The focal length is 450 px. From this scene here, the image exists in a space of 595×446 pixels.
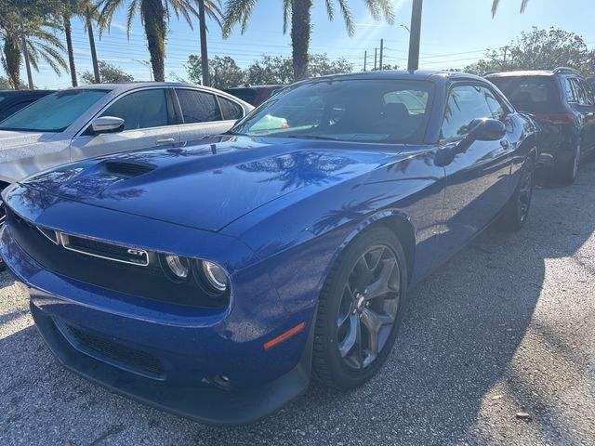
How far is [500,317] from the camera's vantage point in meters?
2.91

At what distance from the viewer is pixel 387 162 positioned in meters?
2.30

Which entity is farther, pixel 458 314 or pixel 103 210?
pixel 458 314

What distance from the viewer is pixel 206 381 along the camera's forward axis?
1.63 meters

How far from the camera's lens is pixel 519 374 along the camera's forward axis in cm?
232

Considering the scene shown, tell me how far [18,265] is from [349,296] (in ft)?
5.08

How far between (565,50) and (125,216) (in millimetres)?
31718

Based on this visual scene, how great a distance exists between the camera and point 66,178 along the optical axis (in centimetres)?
222

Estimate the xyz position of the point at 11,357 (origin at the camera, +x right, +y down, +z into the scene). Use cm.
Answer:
(-160, 75, 250)

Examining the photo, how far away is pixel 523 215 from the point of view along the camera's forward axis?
15.1 ft

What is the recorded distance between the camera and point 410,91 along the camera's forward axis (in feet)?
10.00

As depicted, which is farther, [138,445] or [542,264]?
[542,264]

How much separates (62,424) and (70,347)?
351 millimetres

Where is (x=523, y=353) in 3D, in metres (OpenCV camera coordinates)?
(1.27, 0.73, 2.50)

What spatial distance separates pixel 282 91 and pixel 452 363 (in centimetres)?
256

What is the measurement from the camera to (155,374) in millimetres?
1710

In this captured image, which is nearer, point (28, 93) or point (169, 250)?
point (169, 250)

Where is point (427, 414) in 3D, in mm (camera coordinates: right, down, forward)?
(590, 874, 2031)

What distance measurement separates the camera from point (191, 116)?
5.30 metres

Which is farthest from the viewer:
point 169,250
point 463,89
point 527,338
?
point 463,89

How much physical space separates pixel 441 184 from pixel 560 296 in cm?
140

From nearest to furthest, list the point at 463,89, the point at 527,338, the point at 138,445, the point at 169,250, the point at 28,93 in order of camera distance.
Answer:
1. the point at 169,250
2. the point at 138,445
3. the point at 527,338
4. the point at 463,89
5. the point at 28,93

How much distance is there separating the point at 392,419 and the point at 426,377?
38cm
